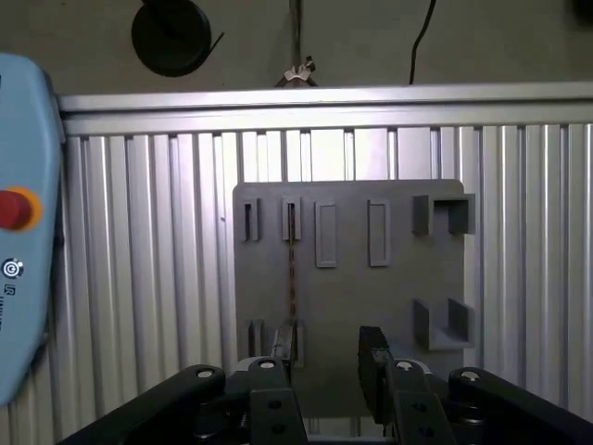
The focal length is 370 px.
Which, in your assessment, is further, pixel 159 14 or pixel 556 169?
pixel 159 14

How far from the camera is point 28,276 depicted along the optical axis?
29.8 centimetres

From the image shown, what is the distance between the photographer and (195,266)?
0.332 m

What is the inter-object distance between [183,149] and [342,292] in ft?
0.627

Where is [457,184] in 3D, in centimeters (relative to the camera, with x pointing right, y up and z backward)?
(14.3, 3.7, -32.6)

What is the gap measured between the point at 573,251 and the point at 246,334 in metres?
0.307

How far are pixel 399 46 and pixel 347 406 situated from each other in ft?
3.543

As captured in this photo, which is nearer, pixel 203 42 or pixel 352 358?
pixel 352 358

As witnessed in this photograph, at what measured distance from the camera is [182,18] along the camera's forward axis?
1066 millimetres

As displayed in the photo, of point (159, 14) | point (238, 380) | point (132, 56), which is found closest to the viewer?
point (238, 380)

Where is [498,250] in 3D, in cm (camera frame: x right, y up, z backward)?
(18.6, -2.3, -33.6)

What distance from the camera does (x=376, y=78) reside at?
110.7 centimetres

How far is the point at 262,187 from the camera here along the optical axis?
0.321 metres

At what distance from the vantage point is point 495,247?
0.335 meters

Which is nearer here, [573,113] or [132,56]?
[573,113]

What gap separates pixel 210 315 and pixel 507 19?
127.0 centimetres

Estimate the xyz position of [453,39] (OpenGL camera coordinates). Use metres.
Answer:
(0.476, 0.569, -1.104)

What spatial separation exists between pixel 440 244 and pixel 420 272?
0.102 feet

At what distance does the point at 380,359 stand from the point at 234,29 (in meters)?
1.183

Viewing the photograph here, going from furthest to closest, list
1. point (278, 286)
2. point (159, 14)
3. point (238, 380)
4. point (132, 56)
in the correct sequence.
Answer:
point (132, 56)
point (159, 14)
point (278, 286)
point (238, 380)

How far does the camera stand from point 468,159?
0.332 meters

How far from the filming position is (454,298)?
32.9cm

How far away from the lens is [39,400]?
0.335 metres
